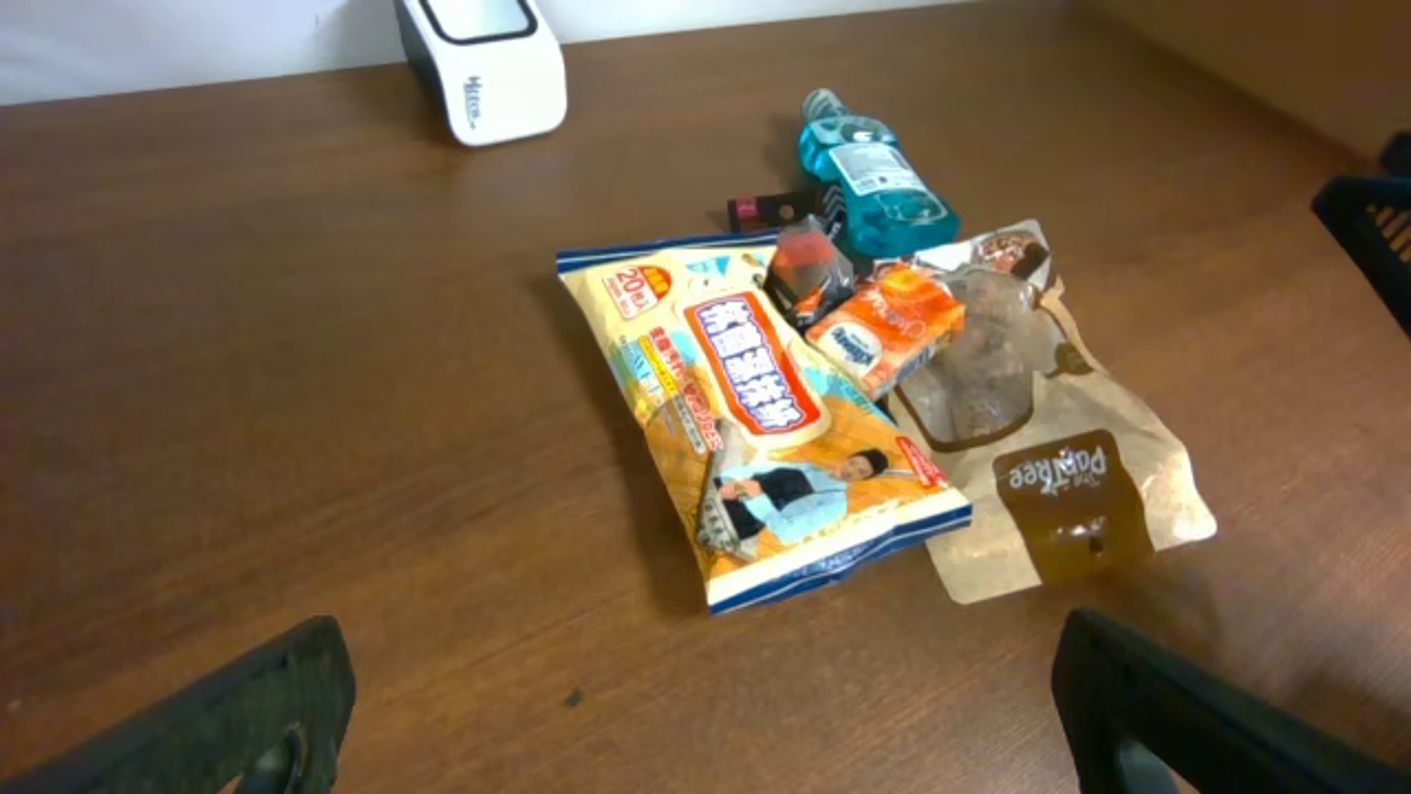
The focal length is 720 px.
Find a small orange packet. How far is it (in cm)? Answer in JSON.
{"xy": [885, 331], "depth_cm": 39.4}
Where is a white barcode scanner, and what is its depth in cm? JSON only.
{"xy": [477, 43], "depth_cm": 47.9}
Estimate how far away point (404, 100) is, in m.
0.540
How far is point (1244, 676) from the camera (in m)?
0.340
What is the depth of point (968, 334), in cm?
42.3
